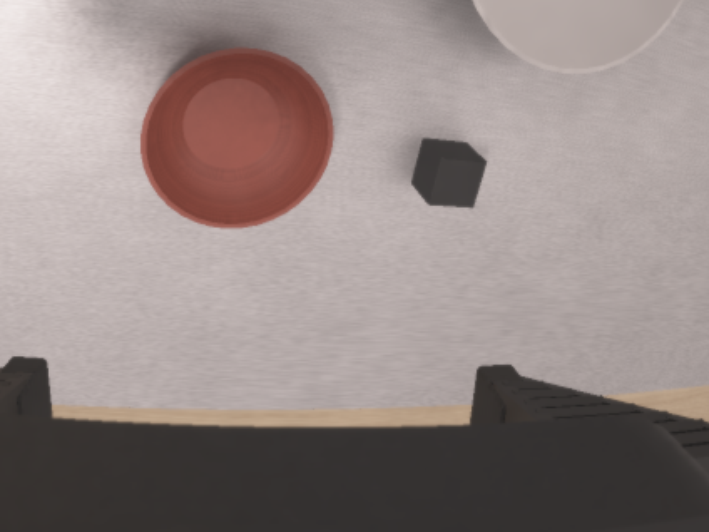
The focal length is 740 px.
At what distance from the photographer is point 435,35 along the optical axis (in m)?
0.419

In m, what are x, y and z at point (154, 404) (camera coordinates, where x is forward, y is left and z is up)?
(0.505, 0.141, -0.100)

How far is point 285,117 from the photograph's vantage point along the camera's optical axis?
412 millimetres

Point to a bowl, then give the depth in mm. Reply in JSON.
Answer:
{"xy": [236, 138], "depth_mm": 412}

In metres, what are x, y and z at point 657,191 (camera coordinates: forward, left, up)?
(0.538, -0.236, 0.054)

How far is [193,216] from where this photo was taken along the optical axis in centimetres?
40.0

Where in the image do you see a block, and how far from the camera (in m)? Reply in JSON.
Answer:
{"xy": [448, 173], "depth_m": 0.434}

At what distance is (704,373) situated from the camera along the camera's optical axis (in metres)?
0.692

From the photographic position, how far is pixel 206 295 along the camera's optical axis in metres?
0.468

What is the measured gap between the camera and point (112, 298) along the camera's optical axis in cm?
45.0

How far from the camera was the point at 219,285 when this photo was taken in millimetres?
467

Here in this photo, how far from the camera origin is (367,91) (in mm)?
425

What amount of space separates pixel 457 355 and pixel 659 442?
48.9cm
